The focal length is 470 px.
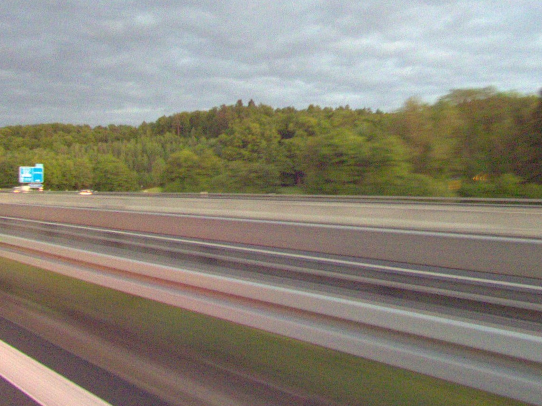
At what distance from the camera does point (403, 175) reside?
190ft

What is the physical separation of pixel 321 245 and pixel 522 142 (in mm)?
72539

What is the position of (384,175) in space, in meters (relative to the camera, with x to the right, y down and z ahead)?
(14.09, -3.38, 58.31)

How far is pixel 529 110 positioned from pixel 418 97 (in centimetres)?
1847

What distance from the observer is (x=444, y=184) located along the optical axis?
66154 millimetres

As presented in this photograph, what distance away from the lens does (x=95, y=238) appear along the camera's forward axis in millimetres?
10147

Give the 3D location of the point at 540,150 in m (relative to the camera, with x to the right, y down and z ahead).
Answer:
(40.76, -7.78, 71.11)

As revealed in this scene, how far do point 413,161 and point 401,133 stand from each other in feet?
15.7

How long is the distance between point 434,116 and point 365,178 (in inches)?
827

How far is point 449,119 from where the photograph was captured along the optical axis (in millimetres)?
69926

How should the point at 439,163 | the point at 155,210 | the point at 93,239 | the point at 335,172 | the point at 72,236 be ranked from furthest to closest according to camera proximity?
1. the point at 439,163
2. the point at 335,172
3. the point at 155,210
4. the point at 72,236
5. the point at 93,239

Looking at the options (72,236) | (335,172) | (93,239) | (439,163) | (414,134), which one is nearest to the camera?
(93,239)

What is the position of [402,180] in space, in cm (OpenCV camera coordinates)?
(1613, -262, 5759)

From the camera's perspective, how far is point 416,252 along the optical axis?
1305 centimetres

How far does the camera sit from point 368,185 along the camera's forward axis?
208 feet

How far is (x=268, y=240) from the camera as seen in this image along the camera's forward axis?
16.3 metres

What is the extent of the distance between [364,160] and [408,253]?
4981 centimetres

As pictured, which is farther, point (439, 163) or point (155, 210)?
point (439, 163)

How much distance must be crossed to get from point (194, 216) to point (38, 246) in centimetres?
1408

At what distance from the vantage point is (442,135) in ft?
234

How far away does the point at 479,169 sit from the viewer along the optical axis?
7950cm

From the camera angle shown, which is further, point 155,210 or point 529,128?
point 529,128

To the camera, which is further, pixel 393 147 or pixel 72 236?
pixel 393 147
